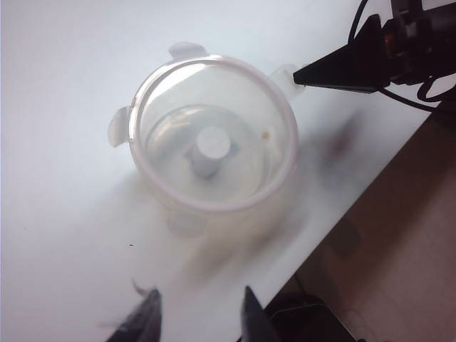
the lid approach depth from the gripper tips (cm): 22.3
